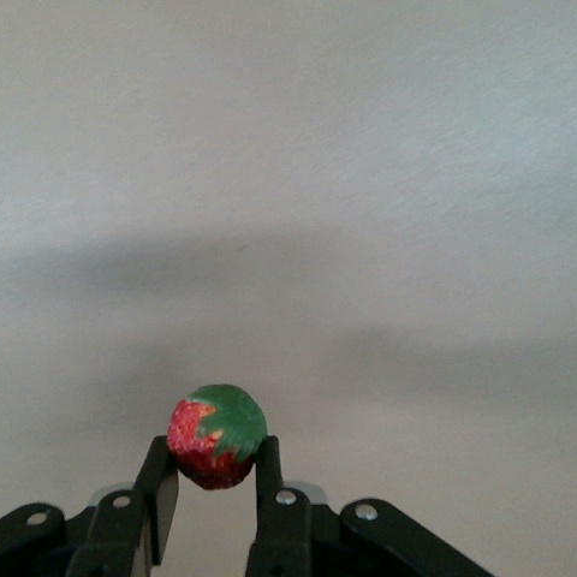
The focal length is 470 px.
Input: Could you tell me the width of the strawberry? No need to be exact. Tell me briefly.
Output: To fit around the strawberry, the fingers should spread 3 centimeters.
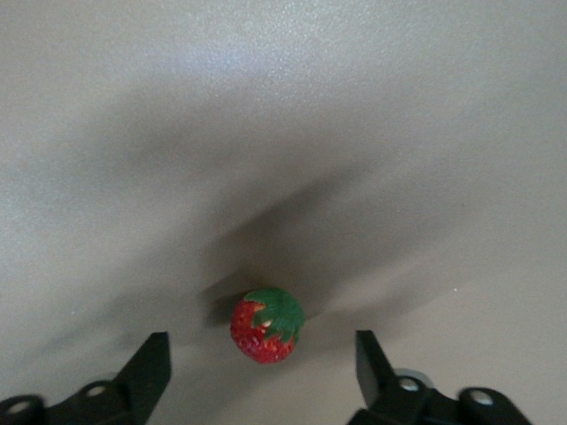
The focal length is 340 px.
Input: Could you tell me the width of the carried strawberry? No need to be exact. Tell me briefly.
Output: To fit around the carried strawberry, the fingers should spread 3 centimeters.
